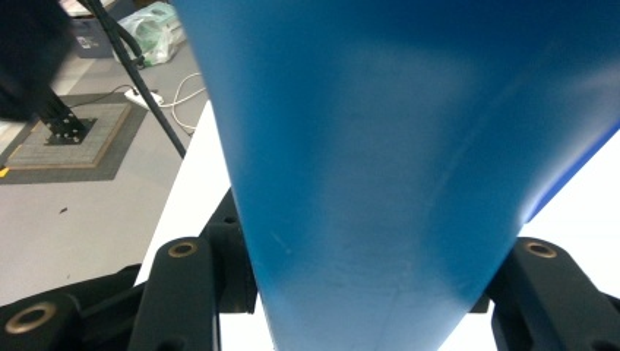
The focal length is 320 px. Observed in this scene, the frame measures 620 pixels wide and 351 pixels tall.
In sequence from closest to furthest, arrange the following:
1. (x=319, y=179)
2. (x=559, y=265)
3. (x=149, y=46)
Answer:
(x=319, y=179), (x=559, y=265), (x=149, y=46)

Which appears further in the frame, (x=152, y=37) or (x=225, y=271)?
(x=152, y=37)

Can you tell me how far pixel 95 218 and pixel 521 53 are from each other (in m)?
1.44

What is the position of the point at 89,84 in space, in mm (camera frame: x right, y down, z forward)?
(-1285, -533, 1845)

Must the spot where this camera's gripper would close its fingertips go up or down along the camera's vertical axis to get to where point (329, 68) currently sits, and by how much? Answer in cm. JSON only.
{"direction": "up", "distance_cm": 1.9}

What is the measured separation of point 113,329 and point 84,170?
5.274 feet

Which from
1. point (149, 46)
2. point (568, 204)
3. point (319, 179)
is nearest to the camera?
point (319, 179)

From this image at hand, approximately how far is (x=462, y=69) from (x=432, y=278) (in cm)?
4.2

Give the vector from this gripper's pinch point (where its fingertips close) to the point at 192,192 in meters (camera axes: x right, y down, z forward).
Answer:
(-0.148, 0.014, 0.265)

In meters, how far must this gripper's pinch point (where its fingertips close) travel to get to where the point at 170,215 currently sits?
0.30

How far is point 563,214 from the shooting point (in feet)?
1.06

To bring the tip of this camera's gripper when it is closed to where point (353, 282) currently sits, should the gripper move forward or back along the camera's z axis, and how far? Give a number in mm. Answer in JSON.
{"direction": "back", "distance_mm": 50}

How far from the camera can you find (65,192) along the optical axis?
128.8 cm

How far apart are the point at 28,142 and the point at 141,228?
88.1 cm

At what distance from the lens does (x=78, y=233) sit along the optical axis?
1155 millimetres

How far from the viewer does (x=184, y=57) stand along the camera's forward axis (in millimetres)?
2629

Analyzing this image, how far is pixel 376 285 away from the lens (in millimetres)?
62

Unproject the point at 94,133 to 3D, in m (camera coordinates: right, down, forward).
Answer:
(-1.040, -0.199, 1.525)

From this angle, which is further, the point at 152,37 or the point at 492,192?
the point at 152,37

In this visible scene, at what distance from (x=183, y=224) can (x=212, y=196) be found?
0.04 metres

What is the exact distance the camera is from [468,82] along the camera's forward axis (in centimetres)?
3.5

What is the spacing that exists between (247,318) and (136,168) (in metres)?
1.29

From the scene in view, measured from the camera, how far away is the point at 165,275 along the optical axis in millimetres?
62

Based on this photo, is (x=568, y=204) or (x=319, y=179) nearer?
(x=319, y=179)

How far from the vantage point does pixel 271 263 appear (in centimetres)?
6.5

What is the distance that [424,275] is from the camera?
0.06 metres

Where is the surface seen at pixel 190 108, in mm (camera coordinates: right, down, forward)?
(-768, -427, 2051)
